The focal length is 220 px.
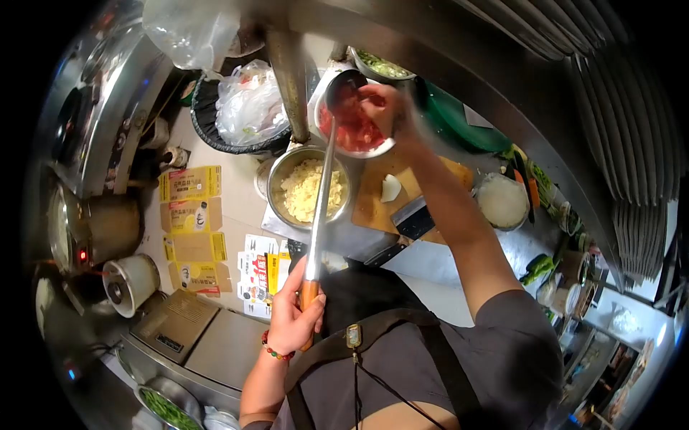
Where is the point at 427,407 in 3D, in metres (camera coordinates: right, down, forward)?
(0.062, 0.164, 0.143)

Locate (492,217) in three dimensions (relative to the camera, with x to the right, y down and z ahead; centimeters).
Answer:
(37.2, -2.7, 53.8)

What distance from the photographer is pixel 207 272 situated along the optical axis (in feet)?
4.22

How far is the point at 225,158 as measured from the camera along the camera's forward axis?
1190 millimetres

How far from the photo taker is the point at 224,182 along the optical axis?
121.8 centimetres

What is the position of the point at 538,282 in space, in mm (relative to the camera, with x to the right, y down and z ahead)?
(851, 266, 767)

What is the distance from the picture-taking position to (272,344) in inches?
10.65

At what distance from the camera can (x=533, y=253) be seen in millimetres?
718

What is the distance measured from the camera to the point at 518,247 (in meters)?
0.70

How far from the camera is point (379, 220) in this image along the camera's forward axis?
554 mm

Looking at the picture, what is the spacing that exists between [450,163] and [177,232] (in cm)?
165.0

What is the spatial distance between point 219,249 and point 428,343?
1.47m

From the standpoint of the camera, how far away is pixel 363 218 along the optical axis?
55.1 cm

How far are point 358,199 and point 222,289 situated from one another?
135.3cm

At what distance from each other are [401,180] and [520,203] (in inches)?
14.03

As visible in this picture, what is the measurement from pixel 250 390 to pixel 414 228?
0.52 metres

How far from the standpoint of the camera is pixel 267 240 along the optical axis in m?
1.34
